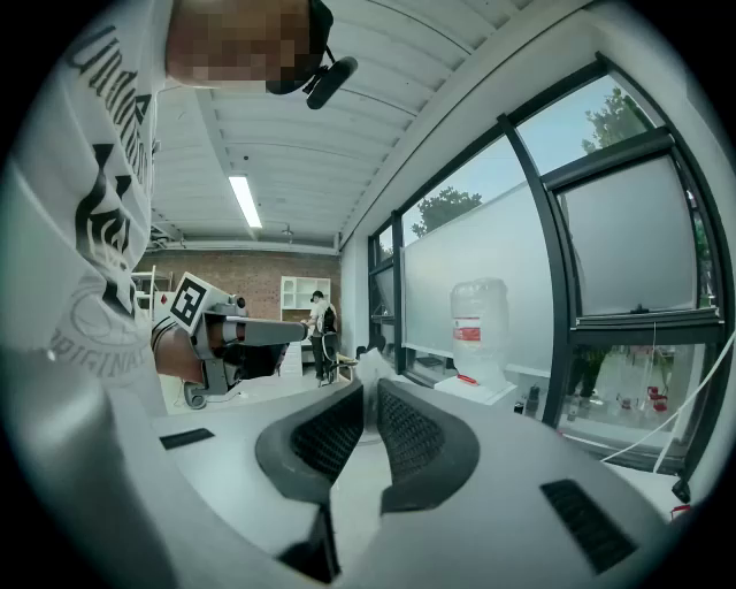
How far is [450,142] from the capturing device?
1.133 metres

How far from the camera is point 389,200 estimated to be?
2146mm

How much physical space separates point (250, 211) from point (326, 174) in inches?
44.42

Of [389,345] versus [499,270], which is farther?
[389,345]

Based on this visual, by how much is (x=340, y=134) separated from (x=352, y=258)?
6.857 ft

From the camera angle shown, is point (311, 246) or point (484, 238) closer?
point (484, 238)

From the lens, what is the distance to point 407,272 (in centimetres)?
216.9

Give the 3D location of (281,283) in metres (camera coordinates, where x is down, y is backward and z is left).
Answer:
(-0.219, -3.342, 1.843)

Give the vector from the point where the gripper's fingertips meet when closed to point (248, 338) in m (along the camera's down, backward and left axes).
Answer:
(0.005, -0.088, 0.150)

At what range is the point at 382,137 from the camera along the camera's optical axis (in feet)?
4.679

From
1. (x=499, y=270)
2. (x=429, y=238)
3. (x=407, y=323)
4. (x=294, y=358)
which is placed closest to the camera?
(x=499, y=270)

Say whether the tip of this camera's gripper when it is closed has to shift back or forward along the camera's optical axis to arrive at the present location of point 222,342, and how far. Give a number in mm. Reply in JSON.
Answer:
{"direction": "forward", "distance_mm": 84}

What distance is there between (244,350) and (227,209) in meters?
3.357

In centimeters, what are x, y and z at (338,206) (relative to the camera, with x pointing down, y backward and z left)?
(-145.7, -267.8, 53.0)

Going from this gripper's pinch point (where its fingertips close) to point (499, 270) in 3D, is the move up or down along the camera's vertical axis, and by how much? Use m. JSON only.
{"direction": "up", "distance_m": 0.216}

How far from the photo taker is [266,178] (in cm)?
183.9

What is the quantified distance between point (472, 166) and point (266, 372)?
1.891m

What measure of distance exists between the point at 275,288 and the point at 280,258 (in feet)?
2.249

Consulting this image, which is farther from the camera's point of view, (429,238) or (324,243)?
(324,243)

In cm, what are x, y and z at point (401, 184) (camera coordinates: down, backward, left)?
(-127.6, -180.9, -36.4)

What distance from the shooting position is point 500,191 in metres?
0.980

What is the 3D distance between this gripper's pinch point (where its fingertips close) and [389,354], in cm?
261.1

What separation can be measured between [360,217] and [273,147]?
1595mm

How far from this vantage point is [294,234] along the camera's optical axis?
11.420 ft

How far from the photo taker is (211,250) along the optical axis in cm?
300.1

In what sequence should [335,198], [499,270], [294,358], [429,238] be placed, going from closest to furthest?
1. [499,270]
2. [429,238]
3. [335,198]
4. [294,358]

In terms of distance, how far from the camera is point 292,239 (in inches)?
141.71
